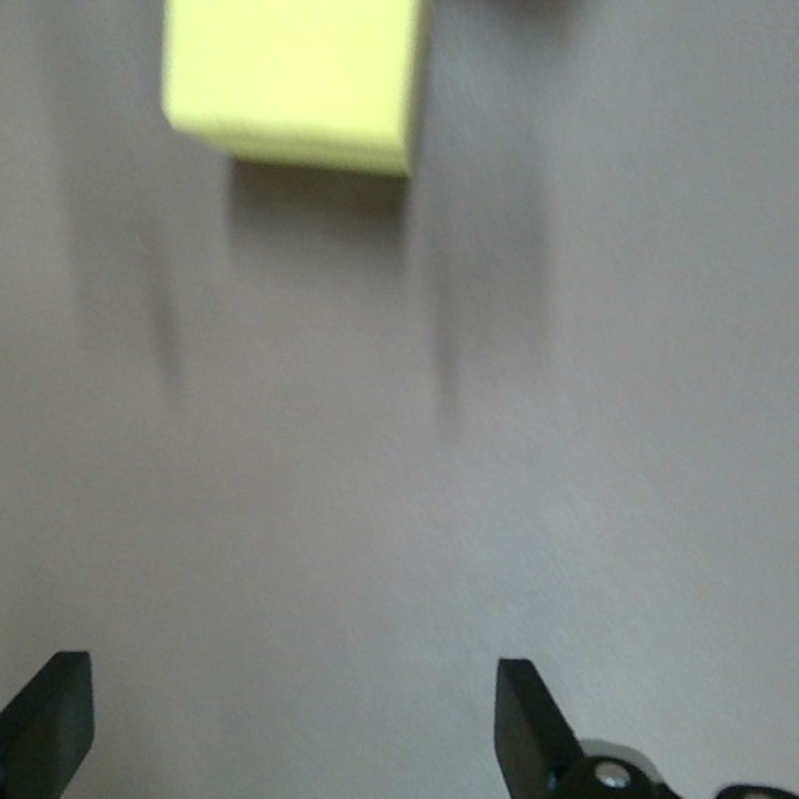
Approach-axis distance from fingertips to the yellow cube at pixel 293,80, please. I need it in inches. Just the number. 0.4
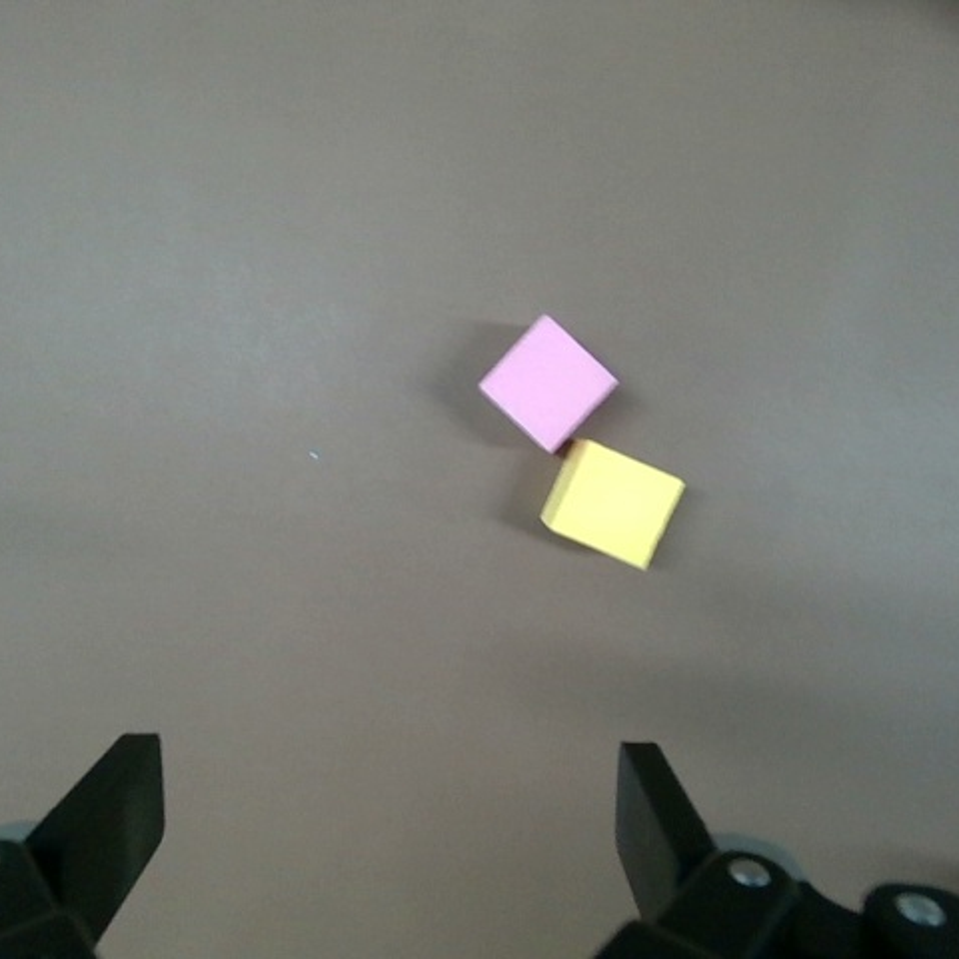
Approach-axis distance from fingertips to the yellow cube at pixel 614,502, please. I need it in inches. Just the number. 12.4
